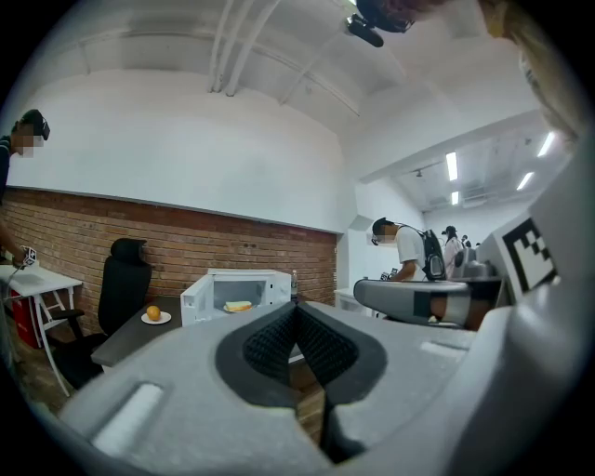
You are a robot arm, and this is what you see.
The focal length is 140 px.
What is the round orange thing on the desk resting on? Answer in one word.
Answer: Plate
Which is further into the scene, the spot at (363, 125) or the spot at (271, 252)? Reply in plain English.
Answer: Looks like the spot at (363, 125).
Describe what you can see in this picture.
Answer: Beyond your open gripper jaws is a room with a white and brick wall, a black office chair, a desk holding an orange fruit on a plate, an open white microwave with food at its opening, and several people working around the room.
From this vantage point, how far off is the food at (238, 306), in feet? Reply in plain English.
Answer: Looks like 2.2 feet.
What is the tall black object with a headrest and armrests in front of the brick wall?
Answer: An office chair
